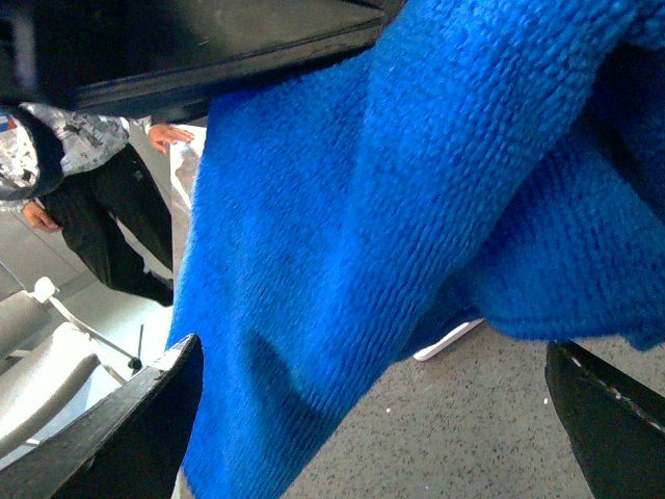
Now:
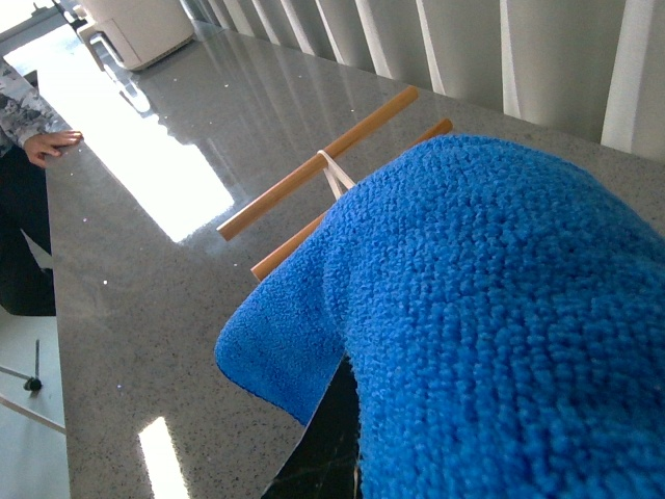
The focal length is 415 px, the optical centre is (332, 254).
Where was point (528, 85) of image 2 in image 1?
out of view
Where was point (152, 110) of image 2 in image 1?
hidden
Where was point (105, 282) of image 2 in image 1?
hidden
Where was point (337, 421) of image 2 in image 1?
on the gripper
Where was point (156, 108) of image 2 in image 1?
hidden
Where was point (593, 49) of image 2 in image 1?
out of view
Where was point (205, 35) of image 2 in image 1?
hidden
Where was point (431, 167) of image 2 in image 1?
moved
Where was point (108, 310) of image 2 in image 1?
hidden
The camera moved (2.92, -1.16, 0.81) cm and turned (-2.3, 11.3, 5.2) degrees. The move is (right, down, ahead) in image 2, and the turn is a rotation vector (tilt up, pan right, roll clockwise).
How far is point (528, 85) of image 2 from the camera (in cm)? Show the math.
Same point in image 1: out of view, so can't triangulate
Depth by eye ≈ 50.9 cm
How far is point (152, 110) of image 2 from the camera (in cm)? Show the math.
Same point in image 1: hidden, so can't triangulate
Depth by eye ≈ 111.4 cm
